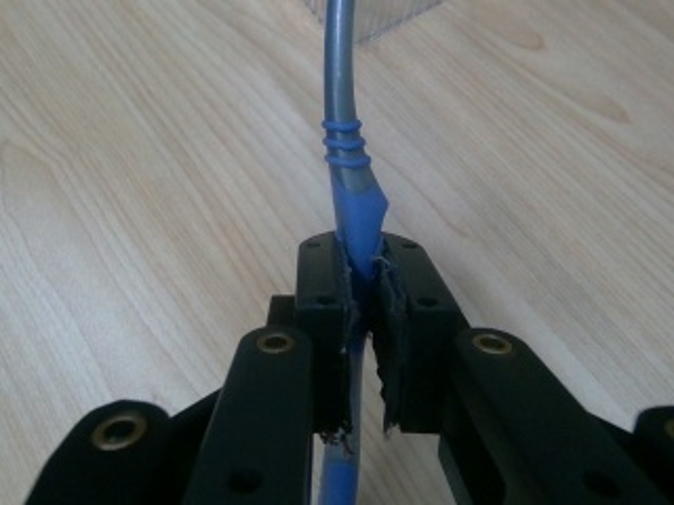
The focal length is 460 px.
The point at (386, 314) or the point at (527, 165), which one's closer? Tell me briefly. It's the point at (386, 314).
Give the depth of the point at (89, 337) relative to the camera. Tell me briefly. Somewhere near 16.1 cm.
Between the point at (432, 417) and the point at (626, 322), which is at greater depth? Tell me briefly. It's the point at (626, 322).
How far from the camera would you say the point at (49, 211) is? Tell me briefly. Roughly 17.6 cm from the viewpoint.
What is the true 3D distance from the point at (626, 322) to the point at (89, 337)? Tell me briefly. Roughly 19.8 cm.
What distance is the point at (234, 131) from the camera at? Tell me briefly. It's 19.3 cm away.
